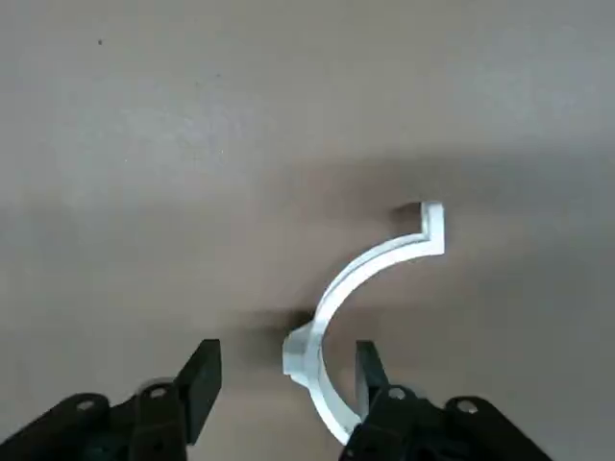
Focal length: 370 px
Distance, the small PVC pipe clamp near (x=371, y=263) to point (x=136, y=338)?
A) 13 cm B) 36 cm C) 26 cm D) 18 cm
A
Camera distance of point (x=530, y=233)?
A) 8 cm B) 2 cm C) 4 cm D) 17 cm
D
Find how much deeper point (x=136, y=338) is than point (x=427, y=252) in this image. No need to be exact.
3 cm
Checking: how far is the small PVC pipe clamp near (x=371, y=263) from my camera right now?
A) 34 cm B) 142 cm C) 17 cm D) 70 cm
C
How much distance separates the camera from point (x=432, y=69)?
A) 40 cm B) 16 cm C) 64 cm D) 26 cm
B
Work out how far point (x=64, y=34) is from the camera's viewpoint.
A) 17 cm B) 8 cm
A
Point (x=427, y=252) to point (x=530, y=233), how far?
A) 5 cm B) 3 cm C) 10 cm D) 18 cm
A
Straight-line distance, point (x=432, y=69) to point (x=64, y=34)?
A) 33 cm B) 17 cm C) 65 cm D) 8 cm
B
